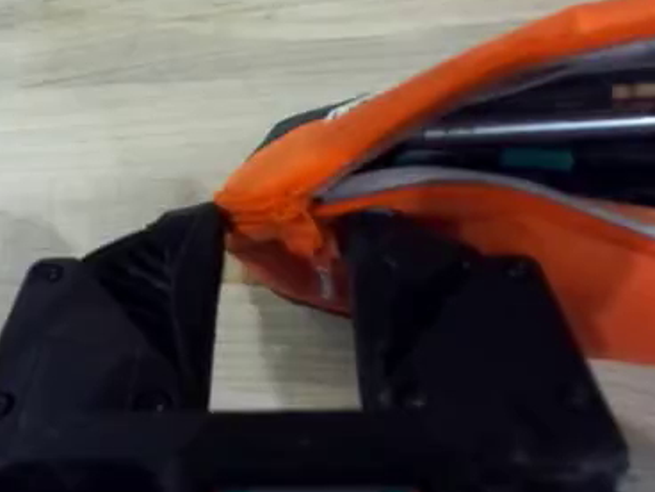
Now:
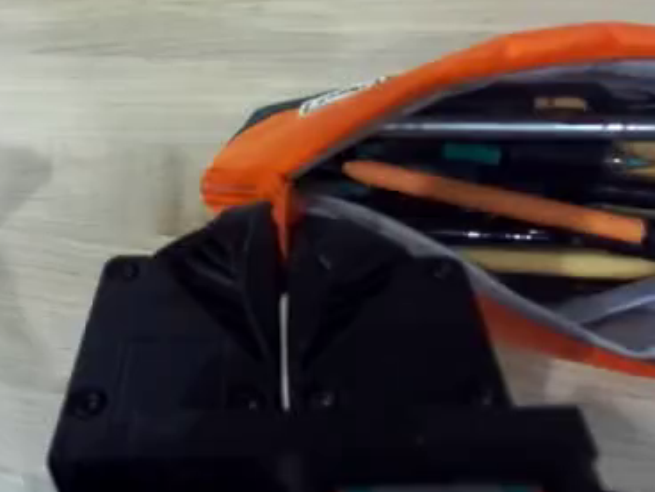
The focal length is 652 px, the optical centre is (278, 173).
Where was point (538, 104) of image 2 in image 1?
[616, 94]
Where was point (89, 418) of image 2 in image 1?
on the gripper
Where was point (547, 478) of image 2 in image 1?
on the gripper
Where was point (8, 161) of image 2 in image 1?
[8, 209]
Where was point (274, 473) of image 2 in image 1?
on the gripper
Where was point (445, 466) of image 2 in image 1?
on the gripper
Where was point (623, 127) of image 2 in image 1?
out of view
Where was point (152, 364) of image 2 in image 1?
on the gripper
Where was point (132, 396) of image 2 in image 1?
on the gripper
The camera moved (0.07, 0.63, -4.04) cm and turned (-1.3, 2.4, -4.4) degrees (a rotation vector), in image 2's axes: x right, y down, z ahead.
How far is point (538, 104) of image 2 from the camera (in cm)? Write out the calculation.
In image 1: (616, 94)
Lens distortion: small
With the camera's turn undone = (616, 94) rotated by (1.3, -2.4, 4.4) degrees = (588, 105)
Shift in x = 588 − 538 = 50 px
Pixels from centre = 588 − 278 = 310 px
Depth = (focal length × move right − pixels from centre × move ahead) / shift = (652 × 0.07 − 310 × (-4.04)) / 50 = (45.64 − (-1252.4)) / 50 = 1298.04 / 50 = 26.0 cm
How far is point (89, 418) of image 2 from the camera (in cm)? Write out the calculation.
In image 1: it moves with the camera, so can't triangulate
Depth ≈ 10.6 cm
